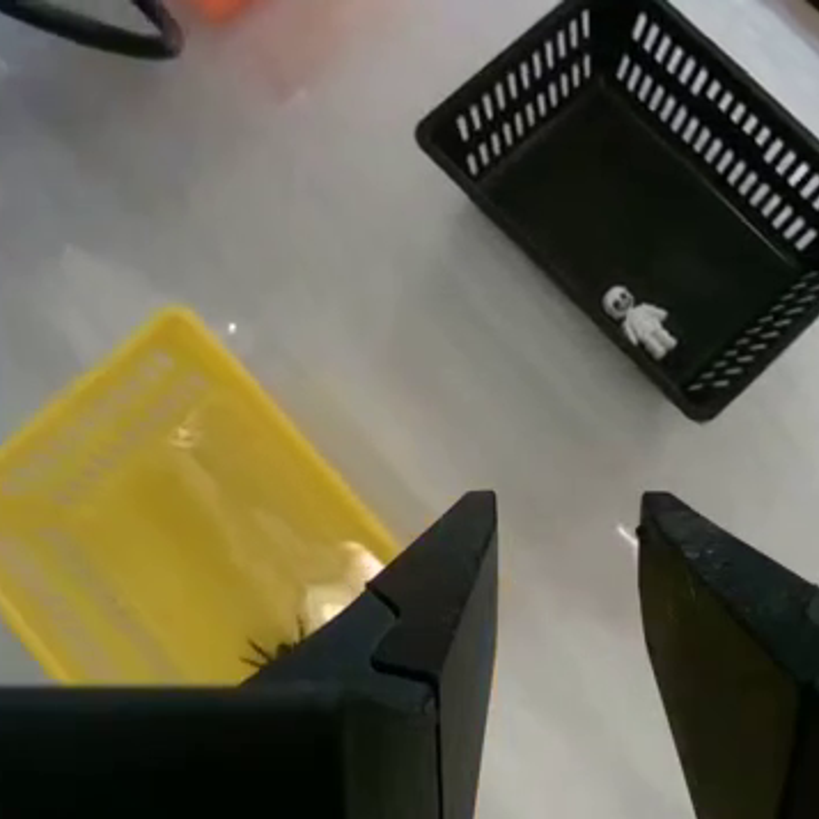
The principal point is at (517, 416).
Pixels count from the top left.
**Question:** What move, in cm along the camera axes (x forward, y left, z up), would bring the gripper's fingertips exactly to the white skeleton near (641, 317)?
**Answer:** (20.3, -4.4, 5.7)

